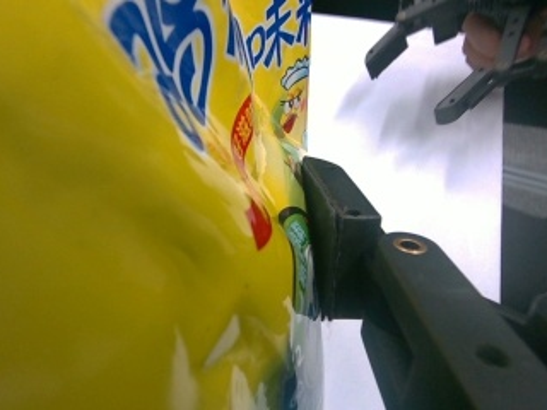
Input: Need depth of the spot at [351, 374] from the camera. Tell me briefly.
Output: It's about 0.193 m away.
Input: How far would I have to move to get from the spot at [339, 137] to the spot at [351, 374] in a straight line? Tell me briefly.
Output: Approximately 0.204 m.
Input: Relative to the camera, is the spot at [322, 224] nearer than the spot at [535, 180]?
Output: Yes
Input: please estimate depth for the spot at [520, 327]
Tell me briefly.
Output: About 0.070 m.
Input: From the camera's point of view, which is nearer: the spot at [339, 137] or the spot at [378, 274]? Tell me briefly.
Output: That's the spot at [378, 274].
